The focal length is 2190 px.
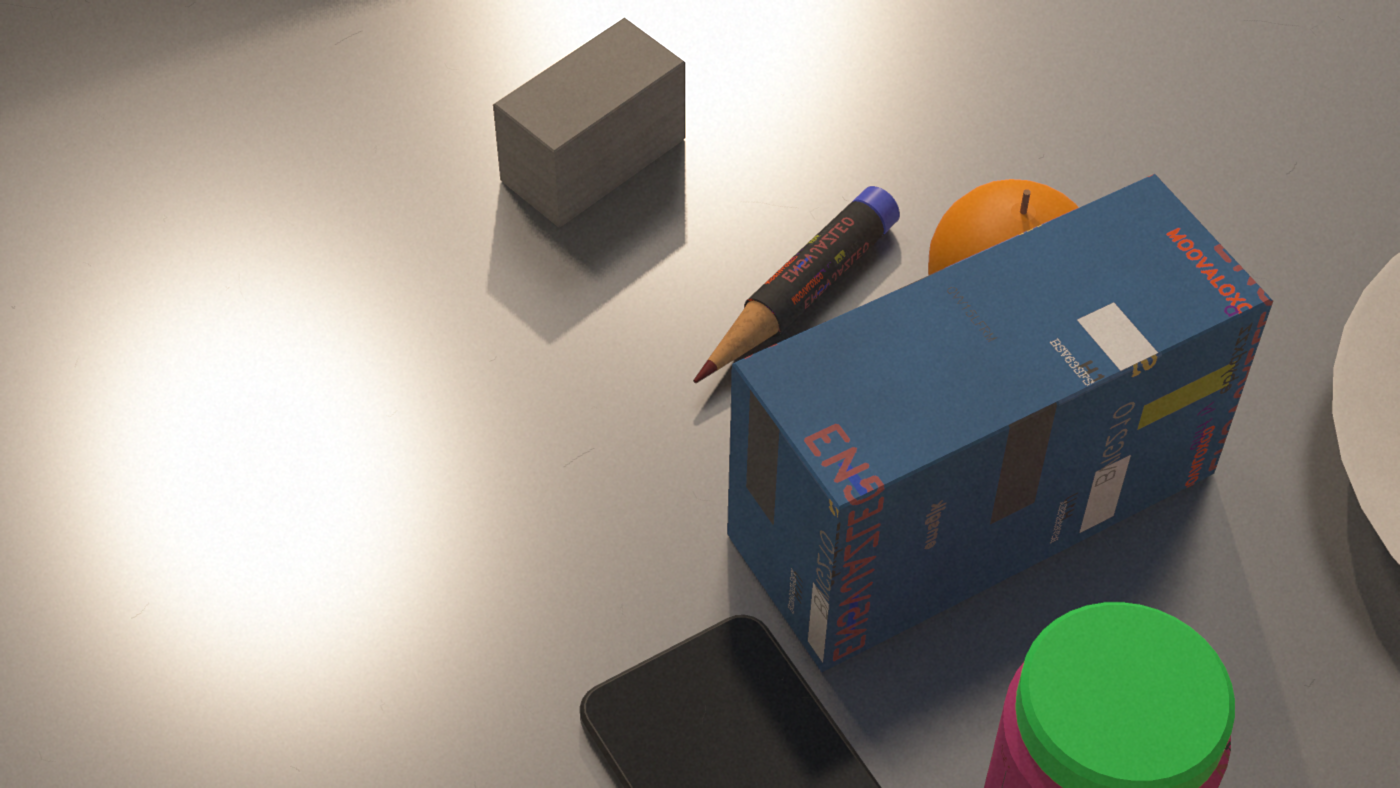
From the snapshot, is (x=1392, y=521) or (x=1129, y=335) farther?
(x=1392, y=521)

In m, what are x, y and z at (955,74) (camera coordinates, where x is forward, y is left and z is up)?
(0.871, -0.102, 0.127)

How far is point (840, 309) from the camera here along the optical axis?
31.45 inches

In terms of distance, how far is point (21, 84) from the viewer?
865 millimetres

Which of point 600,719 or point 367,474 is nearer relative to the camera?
point 600,719

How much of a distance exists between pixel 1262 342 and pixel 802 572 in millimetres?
215

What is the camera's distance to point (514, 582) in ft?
2.389

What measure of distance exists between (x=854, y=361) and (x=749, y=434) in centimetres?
4.1

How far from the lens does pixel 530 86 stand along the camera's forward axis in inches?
31.76

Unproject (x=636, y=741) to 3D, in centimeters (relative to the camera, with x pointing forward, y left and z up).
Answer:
(68.4, 2.0, -10.9)

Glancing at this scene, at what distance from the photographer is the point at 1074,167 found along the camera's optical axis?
0.842 meters

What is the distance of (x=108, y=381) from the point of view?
777 millimetres

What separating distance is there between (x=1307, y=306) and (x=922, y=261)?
0.464 feet

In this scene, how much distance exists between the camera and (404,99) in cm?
86.1

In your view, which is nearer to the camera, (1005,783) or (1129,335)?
(1005,783)

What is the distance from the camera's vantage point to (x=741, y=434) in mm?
683

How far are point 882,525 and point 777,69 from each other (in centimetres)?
27.7
